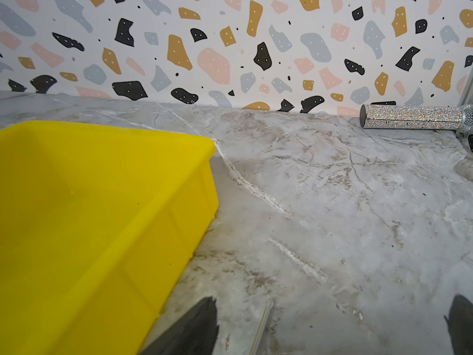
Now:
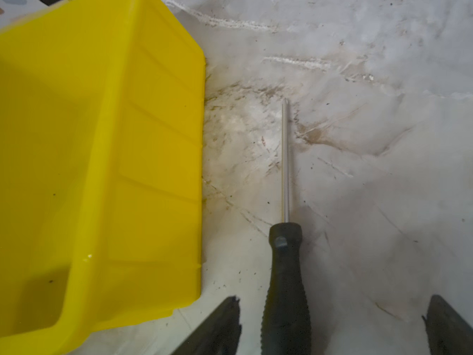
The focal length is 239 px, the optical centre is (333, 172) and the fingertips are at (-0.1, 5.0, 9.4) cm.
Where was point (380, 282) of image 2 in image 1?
out of view
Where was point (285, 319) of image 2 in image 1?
out of view
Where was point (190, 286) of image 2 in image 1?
out of view
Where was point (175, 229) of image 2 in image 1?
out of view
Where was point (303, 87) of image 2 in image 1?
[293, 292]
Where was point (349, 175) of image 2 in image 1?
out of view
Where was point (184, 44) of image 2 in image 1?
[205, 200]
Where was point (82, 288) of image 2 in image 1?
out of view
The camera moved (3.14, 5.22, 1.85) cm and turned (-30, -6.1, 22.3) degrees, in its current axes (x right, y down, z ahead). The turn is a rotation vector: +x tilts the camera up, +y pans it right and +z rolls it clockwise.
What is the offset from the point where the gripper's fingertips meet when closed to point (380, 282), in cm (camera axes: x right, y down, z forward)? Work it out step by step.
Match in image 1: out of view, so can't triangulate
Estimated depth: about 13.9 cm
Right of the camera: about 2.7 cm
Down from the camera: about 6.0 cm
From the fingertips = (right, down, depth) - fingertips = (2.7, 6.0, 13.9) - (-0.1, 5.0, 9.4) = (2.8, 1.0, 4.5) cm
Would the fingertips close on that exact spot? no
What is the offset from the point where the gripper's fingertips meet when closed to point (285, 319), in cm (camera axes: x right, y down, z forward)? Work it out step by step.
Match in image 1: out of view, so can't triangulate
Estimated depth: about 12.2 cm
Right of the camera: about -2.5 cm
Down from the camera: about 7.1 cm
From the fingertips = (right, down, depth) - fingertips = (-2.5, 7.1, 12.2) - (-0.1, 5.0, 9.4) = (-2.4, 2.1, 2.8) cm
Would the fingertips close on that exact spot? no
